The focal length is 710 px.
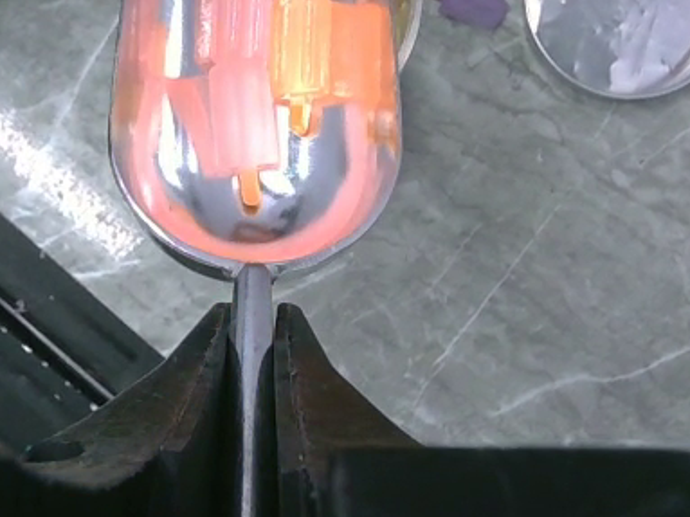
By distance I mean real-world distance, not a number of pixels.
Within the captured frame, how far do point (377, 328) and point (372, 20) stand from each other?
7.72 inches

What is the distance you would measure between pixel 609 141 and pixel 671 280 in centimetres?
6.7

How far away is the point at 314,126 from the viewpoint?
13.3cm

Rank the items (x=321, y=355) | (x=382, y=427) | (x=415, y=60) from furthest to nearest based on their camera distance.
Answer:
1. (x=415, y=60)
2. (x=321, y=355)
3. (x=382, y=427)

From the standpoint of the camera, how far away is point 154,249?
1.031 ft

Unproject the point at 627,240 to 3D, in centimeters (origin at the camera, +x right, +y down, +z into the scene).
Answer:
(12.3, -0.8, 32.1)

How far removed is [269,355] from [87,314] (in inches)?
9.11

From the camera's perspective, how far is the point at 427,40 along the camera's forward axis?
1.020 ft

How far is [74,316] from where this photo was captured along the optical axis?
319mm

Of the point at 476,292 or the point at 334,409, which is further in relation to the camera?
the point at 476,292

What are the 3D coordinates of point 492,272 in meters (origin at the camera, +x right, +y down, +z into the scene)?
(0.064, 0.006, 0.320)

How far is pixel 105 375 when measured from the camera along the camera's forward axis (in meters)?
0.320

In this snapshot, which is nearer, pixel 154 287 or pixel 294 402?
pixel 294 402

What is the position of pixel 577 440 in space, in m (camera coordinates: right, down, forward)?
(0.102, 0.081, 0.327)

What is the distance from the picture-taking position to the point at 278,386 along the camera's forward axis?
99 mm

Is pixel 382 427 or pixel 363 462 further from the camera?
pixel 382 427

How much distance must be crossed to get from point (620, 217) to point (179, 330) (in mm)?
202

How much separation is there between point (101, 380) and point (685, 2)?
0.307 metres

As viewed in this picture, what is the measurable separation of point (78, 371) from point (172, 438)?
263mm

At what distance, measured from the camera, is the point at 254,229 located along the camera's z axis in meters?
0.133

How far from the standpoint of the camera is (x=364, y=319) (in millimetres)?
320

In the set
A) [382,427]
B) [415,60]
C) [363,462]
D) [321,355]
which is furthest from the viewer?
[415,60]

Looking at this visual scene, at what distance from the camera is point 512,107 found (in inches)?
12.38
